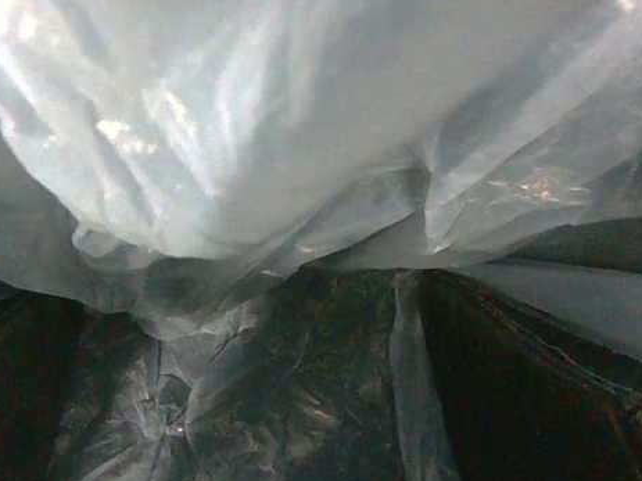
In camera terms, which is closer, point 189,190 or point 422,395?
point 189,190

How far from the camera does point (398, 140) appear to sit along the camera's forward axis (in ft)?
0.290

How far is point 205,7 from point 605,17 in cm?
5.3

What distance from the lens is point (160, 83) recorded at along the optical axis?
0.076m

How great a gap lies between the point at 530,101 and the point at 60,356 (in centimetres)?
10.5

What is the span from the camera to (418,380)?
4.87 inches

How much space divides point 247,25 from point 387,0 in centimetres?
1.8

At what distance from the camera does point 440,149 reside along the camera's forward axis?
0.297 feet

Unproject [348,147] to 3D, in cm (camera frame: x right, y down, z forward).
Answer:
(0.4, -1.3, 8.5)

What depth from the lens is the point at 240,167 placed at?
8.2 centimetres

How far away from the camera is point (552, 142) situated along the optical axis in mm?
94

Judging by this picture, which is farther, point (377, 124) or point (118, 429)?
point (118, 429)

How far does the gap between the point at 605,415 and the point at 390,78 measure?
0.049 meters

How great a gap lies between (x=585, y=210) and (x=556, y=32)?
32mm

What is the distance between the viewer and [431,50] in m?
0.080

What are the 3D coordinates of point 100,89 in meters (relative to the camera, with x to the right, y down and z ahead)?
(-0.029, -0.020, 0.076)

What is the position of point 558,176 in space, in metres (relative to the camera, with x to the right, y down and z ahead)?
(0.037, -0.010, 0.098)

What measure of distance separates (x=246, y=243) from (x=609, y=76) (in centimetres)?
5.8

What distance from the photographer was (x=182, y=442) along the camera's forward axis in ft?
0.376

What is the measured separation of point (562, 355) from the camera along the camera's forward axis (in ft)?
0.307

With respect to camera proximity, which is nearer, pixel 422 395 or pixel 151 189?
pixel 151 189
